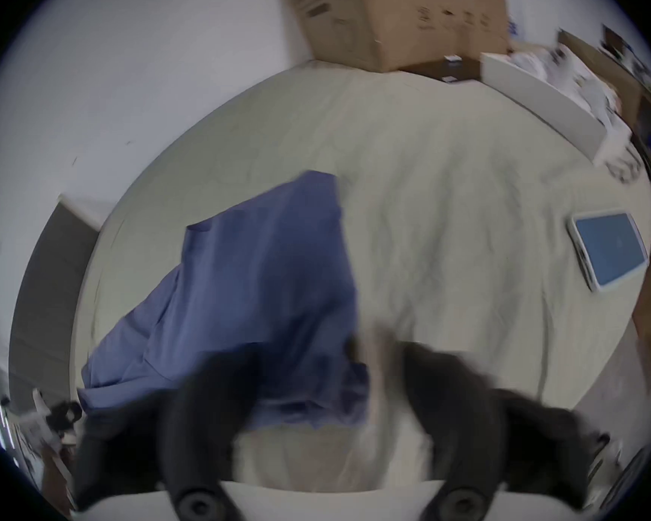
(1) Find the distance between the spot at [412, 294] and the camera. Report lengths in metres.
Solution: It's about 0.135 m away.
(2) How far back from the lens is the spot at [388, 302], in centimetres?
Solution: That's 13.9 cm.
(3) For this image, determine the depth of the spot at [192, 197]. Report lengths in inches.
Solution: Its depth is about 12.2 in.
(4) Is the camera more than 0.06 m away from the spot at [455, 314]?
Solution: Yes.
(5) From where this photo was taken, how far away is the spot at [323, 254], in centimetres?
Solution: Somewhere near 17.0 cm.
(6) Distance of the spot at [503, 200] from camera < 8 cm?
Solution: No.
